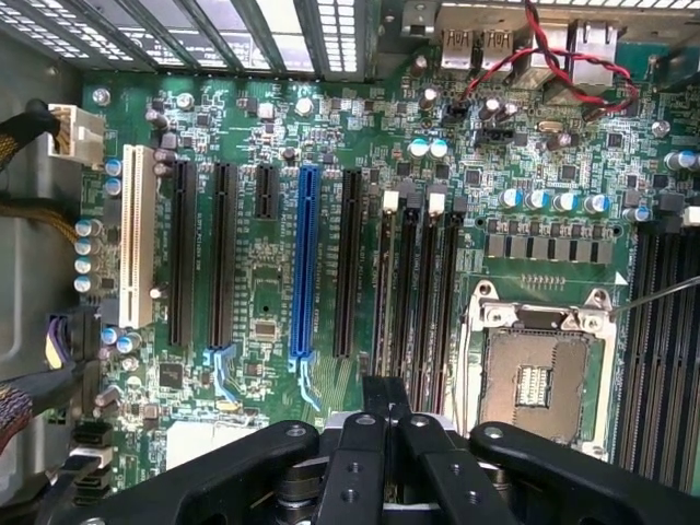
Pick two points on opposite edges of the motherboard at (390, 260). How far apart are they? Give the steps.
Actual size ≈ 27.3 cm
Opposite edges: (76, 280), (635, 246)
Size in pixels = √((635 - 76)² + (280 - 246)²) = 560 px
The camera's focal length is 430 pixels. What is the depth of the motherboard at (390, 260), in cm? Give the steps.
Distance = focal length · actual size / size in pixels = 430 · 27.3 / 560 = 21.0 cm
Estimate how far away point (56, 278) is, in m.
0.21
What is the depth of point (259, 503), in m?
0.10
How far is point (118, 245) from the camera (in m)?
0.21
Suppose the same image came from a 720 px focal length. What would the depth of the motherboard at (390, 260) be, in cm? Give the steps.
Distance = focal length · actual size / size in pixels = 720 · 27.3 / 560 = 35.1 cm
